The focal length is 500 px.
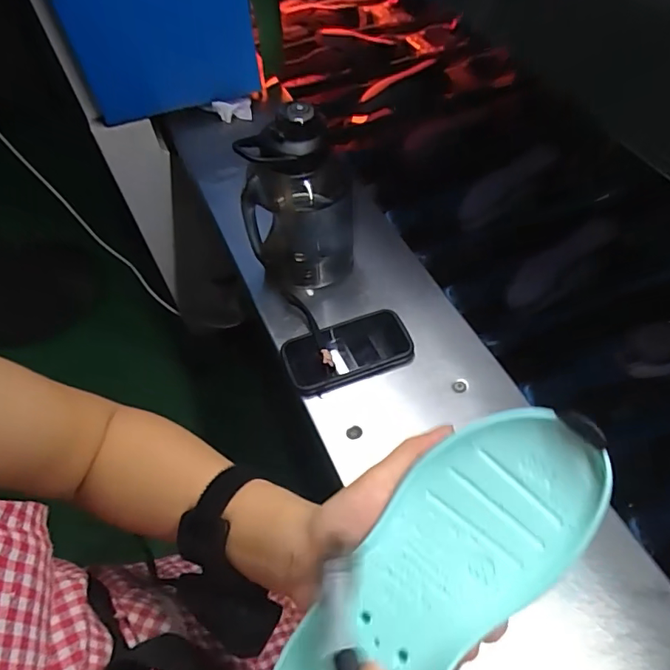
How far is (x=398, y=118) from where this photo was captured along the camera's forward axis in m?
1.067

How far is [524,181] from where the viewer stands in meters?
0.805

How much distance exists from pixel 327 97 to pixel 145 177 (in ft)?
1.442

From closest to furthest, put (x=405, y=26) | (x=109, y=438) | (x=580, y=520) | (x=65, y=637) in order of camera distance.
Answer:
(x=580, y=520)
(x=65, y=637)
(x=109, y=438)
(x=405, y=26)

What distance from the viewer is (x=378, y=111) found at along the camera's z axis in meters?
1.079

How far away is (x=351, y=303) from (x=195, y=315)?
0.823m

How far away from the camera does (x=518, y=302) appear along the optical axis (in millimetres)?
736

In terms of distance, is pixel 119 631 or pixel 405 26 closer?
pixel 119 631

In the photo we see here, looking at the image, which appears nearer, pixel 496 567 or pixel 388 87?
pixel 496 567

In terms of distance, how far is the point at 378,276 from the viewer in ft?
2.324

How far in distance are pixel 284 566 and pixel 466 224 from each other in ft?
2.254

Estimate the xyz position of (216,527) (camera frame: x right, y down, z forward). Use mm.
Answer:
(-68, 114, 297)

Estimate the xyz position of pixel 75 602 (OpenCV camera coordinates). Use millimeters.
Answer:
(-153, 160, 308)

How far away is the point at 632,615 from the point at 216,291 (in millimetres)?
1103

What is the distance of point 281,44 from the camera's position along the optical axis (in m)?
1.398

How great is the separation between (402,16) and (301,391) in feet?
3.944

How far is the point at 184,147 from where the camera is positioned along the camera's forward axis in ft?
3.317

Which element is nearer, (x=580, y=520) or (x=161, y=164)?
(x=580, y=520)

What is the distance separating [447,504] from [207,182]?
769 mm

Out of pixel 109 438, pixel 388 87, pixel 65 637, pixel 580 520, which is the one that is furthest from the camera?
pixel 388 87

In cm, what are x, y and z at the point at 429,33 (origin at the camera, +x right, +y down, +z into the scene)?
(26.6, -82.4, 137.2)

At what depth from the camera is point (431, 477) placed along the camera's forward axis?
0.258 meters

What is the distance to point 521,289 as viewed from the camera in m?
0.737
